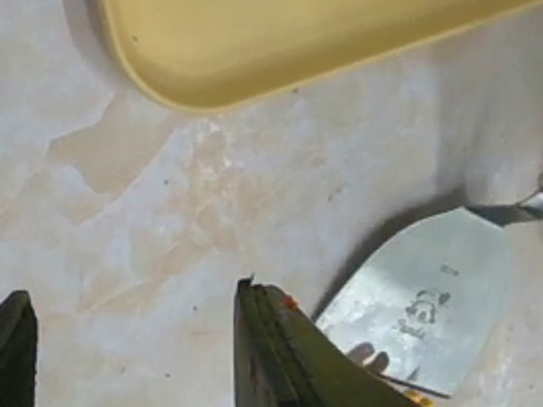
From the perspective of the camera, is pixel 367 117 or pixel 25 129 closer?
pixel 25 129

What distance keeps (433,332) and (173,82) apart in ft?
0.549

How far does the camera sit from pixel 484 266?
382 millimetres

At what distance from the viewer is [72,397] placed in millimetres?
303

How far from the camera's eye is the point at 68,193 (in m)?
0.278

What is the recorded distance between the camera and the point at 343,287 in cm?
34.9

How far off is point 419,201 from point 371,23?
78mm

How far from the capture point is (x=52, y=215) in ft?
0.911

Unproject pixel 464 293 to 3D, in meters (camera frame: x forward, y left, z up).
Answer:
(0.382, -0.078, -0.037)

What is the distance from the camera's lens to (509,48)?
1.154ft

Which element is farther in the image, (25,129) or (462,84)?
(462,84)

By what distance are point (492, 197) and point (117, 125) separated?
16.7 centimetres

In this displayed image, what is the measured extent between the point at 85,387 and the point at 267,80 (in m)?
0.123

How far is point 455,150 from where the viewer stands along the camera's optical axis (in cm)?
35.5

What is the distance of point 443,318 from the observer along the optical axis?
1.247 feet

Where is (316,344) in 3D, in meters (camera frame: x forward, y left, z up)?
(0.123, -0.006, -0.019)

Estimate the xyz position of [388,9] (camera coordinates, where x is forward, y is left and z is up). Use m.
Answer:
(0.315, -0.039, 0.068)

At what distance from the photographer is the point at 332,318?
1.149 ft

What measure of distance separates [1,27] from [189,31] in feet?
0.197

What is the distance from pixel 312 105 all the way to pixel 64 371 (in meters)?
0.126
